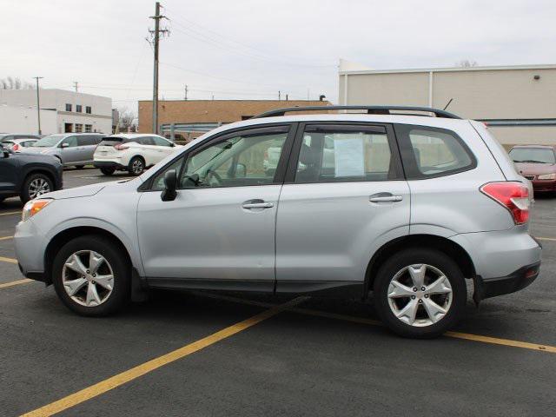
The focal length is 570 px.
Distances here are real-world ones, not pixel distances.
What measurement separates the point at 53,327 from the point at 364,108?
10.7 ft

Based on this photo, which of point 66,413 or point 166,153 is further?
point 166,153

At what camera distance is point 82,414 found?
10.9 ft

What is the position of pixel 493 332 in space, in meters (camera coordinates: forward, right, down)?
(4.85, 1.82, 1.05)

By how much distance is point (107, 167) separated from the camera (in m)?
22.2

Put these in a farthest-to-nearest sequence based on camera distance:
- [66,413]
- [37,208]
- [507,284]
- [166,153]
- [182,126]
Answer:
[182,126]
[166,153]
[37,208]
[507,284]
[66,413]

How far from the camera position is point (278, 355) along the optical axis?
4254 mm

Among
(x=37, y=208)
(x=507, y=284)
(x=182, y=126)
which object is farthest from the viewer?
(x=182, y=126)

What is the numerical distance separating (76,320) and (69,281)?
355 mm

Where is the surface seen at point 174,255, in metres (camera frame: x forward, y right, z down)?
(4.90, -0.89, 0.40)

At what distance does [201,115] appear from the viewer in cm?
6216

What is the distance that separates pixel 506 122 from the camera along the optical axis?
1039 inches

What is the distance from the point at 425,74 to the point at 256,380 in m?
25.4

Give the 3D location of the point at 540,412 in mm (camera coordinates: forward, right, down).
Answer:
(3367, 1540, 1194)

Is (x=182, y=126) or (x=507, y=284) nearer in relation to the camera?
(x=507, y=284)

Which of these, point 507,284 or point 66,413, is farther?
point 507,284

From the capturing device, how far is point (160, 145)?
76.2 ft

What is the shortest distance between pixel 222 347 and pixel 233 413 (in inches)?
43.4

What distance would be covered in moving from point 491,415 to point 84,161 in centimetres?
2411

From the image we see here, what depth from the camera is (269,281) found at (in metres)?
4.73

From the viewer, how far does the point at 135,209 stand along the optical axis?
4.96 meters

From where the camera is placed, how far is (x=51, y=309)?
212 inches

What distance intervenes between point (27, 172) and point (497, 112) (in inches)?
840
